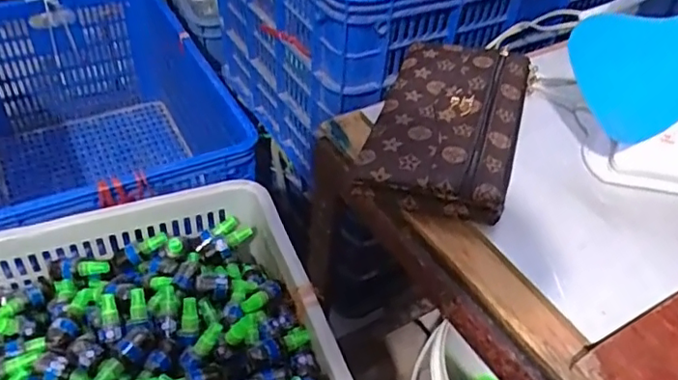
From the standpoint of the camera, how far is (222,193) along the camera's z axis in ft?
2.626

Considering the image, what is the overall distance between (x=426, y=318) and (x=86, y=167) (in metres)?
0.843

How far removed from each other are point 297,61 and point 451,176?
35.3 cm

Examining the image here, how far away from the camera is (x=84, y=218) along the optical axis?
29.67 inches

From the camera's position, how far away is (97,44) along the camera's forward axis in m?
1.221

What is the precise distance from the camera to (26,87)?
1.230 m

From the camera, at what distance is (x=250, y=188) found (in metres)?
0.811

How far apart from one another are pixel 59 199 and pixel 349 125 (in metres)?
0.448

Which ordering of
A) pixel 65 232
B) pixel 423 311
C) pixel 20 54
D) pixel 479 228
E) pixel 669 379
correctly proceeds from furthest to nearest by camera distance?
pixel 20 54 → pixel 423 311 → pixel 65 232 → pixel 479 228 → pixel 669 379

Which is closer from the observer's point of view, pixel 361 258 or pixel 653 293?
pixel 653 293

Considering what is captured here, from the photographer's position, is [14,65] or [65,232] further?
[14,65]

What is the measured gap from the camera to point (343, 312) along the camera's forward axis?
40.02 inches

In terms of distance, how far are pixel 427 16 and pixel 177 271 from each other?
17.19 inches

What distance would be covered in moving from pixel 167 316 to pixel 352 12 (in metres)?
0.403

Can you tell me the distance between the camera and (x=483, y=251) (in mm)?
455

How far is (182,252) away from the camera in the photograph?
2.596 ft

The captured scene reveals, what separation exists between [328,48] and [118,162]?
84.2 centimetres

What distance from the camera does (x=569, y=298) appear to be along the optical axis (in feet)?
1.380

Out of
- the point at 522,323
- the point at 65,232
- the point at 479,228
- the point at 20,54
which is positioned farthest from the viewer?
the point at 20,54

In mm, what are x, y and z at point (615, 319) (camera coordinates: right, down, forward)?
(191, 90, 408)

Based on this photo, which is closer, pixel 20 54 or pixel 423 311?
pixel 423 311

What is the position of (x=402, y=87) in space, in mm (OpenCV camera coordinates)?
(57, -93, 537)

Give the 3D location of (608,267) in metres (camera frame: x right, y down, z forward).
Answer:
(0.201, 0.058, 0.442)
